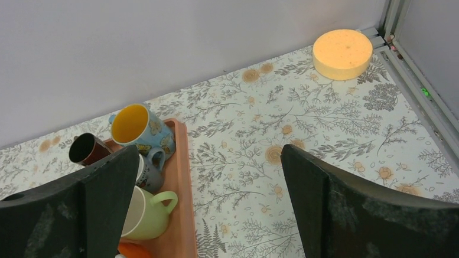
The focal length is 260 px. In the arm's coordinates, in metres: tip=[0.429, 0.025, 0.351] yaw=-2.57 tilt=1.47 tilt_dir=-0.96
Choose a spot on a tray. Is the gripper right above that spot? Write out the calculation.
Tray: at (174, 244)
Spot straight below the gripper: (284, 237)
Offset right in the picture ≈ -0.189 m
Offset up in the picture ≈ -0.004 m
Picture right, in the arm's axes = (cos(yaw), sin(yaw)) = (cos(-2.57), sin(-2.57)) = (-0.841, -0.541)
Picture up, in the arm's axes = (-sin(yaw), cos(yaw)) = (0.541, -0.841)
Move = offset right × picture right + offset up × picture up = -0.189 × (-0.841, -0.541) + (-0.004) × (0.541, -0.841) = (0.157, 0.106) m
New position = tip + move = (0.429, 0.025) + (0.157, 0.106) = (0.586, 0.131) m
Length of the move = √(0.157² + 0.106²) = 0.189 m
Lined up (within 0.02 m)? 0.189 ≥ 0.02, so no
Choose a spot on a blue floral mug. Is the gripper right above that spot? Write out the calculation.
Blue floral mug: at (139, 122)
Spot straight below the gripper: (284, 237)
Offset right in the picture ≈ -0.235 m
Offset up in the picture ≈ 0.207 m
Picture right, in the arm's axes = (cos(yaw), sin(yaw)) = (cos(-2.57), sin(-2.57)) = (-0.841, -0.541)
Picture up, in the arm's axes = (-sin(yaw), cos(yaw)) = (0.541, -0.841)
Move = offset right × picture right + offset up × picture up = -0.235 × (-0.841, -0.541) + 0.207 × (0.541, -0.841) = (0.310, -0.047) m
New position = tip + move = (0.429, 0.025) + (0.310, -0.047) = (0.739, -0.022) m
Length of the move = √(0.310² + (-0.047)²) = 0.314 m
Lined up (within 0.02 m)? 0.314 ≥ 0.02, so no
